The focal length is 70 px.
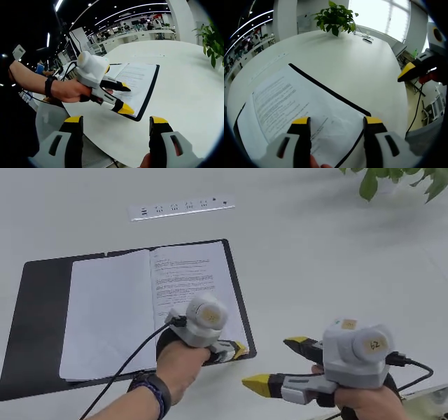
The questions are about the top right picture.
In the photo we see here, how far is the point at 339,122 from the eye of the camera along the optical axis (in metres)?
0.117

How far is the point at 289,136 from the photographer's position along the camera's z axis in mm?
47

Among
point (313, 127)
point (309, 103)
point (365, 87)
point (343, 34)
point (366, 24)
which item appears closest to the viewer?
point (313, 127)

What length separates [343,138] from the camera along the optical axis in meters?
0.097

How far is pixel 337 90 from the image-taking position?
0.592ft

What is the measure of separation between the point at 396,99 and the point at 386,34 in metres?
2.156

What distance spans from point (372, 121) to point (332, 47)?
402 mm

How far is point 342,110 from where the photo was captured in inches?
5.28

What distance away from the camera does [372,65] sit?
0.286m

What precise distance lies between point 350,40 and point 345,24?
0.521 ft

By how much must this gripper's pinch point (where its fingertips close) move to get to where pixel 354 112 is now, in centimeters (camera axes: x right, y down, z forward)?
(3.0, -0.3, 1.7)

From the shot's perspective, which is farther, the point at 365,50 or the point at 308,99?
the point at 365,50

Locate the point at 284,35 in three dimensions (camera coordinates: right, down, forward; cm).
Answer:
(-175.8, -164.6, 159.3)

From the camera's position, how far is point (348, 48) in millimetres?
381

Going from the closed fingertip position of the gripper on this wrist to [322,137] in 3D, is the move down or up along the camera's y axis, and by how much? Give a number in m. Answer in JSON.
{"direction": "down", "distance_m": 0.029}

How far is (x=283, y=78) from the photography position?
17.8 cm

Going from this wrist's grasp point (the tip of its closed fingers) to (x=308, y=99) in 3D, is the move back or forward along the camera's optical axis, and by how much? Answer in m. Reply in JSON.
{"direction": "forward", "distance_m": 0.029}

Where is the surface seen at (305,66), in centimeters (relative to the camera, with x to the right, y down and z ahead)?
(-10.9, -6.2, 23.7)

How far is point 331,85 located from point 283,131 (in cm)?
15.7

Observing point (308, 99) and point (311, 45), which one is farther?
point (311, 45)

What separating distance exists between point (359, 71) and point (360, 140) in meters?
0.205

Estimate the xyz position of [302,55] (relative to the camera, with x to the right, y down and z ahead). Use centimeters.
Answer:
(-16.1, -13.4, 29.6)

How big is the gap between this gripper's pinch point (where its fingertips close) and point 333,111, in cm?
2.0

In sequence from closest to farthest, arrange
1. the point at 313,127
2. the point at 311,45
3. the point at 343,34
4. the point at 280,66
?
the point at 313,127 → the point at 280,66 → the point at 311,45 → the point at 343,34

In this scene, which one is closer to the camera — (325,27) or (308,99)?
(308,99)

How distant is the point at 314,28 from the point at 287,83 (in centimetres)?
295.4

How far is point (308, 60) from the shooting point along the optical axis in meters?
0.267
